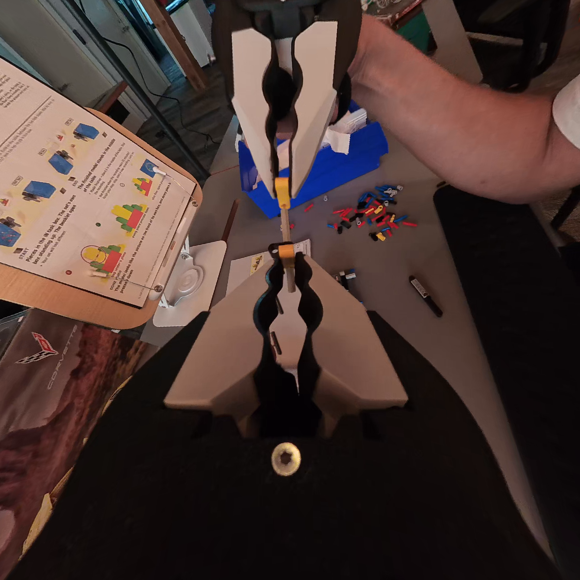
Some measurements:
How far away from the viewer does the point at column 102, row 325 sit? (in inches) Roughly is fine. 14 in.
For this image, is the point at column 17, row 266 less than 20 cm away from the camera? No.
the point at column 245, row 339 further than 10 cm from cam No.
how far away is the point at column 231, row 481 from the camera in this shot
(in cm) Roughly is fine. 5 cm.
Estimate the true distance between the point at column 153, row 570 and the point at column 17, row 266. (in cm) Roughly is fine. 43 cm.
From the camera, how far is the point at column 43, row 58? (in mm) 3057 mm.
